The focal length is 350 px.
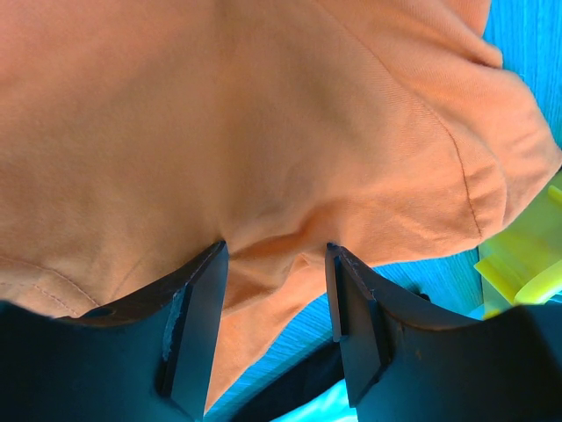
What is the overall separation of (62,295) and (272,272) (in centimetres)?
8.2

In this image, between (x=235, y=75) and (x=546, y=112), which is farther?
(x=546, y=112)

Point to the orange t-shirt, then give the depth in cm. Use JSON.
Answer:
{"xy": [263, 114], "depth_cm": 11.9}

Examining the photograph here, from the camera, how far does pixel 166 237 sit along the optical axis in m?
0.13

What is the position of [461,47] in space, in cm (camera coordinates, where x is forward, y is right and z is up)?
(12.3, 6.5, 5.9)

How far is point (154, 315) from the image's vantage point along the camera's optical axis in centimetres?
7.0

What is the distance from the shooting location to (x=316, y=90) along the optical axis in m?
0.12

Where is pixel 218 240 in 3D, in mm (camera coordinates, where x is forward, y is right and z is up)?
(142, -26, -12)

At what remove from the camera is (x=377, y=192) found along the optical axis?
0.16 m

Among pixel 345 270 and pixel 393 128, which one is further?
pixel 393 128

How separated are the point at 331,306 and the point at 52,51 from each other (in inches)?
4.92

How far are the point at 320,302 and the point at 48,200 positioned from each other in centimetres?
16.8

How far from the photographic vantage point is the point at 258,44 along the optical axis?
10.2cm

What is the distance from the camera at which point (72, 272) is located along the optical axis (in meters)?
0.12

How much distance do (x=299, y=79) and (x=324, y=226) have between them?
66 mm

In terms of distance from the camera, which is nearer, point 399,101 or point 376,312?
point 376,312

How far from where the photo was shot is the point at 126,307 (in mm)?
77

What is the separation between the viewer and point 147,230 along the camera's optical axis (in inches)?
4.94
